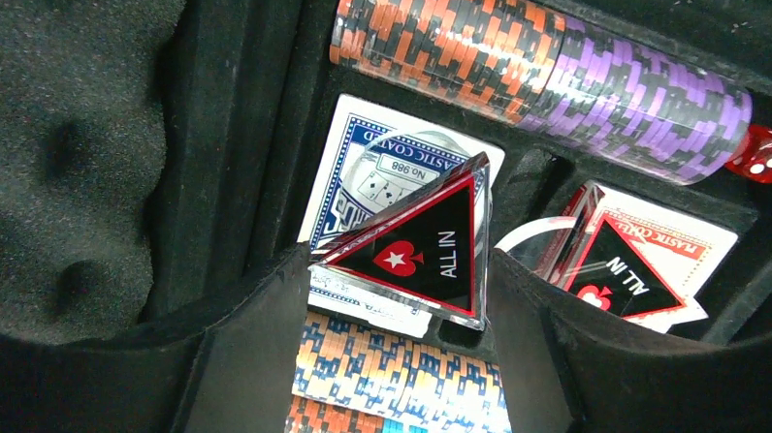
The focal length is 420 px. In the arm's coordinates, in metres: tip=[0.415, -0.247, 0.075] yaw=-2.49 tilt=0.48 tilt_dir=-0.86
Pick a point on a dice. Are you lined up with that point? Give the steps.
Dice: pixel (763, 161)
Spot straight below the gripper: (396, 254)
Error right in the image: about 0.137 m
Error up in the image: about 0.030 m
Image right, in the arm's axes = (cos(yaw), sin(yaw)) = (cos(-2.49), sin(-2.49)) = (-0.795, -0.606)
Image up, in the arm's axes = (-sin(yaw), cos(yaw)) = (0.606, -0.795)
Move = error right * image right + error up * image up = 0.137 * (-0.795, -0.606) + 0.030 * (0.606, -0.795) = (-0.091, -0.107) m
Target = tip + move = (0.415, -0.247) + (-0.091, -0.107) = (0.324, -0.354) m
Length of the move = sqrt((-0.091)^2 + (-0.107)^2) = 0.140 m
Lined up (within 0.02 m)? 0.140 >= 0.02, so no
